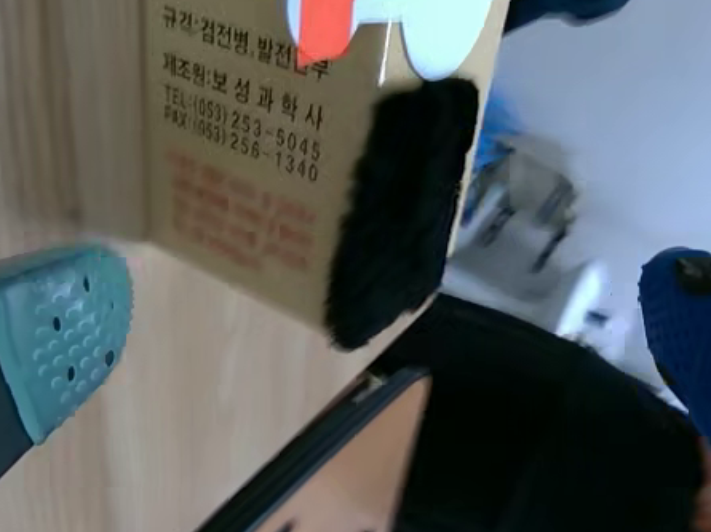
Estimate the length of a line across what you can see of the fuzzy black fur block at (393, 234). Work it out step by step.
Actual size ~ 9.9 cm
Edges: (370, 339), (429, 82)
Size in pixels = sqrt((429 - 370)**2 + (339 - 82)**2) = 264 px
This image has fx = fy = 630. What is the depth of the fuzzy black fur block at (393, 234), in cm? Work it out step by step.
Depth = focal length * actual size / size in pixels = 630 * 9.9 / 264 = 23.6 cm
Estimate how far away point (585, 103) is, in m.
1.693
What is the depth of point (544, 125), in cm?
188.0
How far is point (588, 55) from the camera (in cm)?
152.0
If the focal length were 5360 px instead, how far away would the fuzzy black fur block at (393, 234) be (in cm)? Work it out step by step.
Depth = focal length * actual size / size in pixels = 5360 * 9.9 / 264 = 201.0 cm
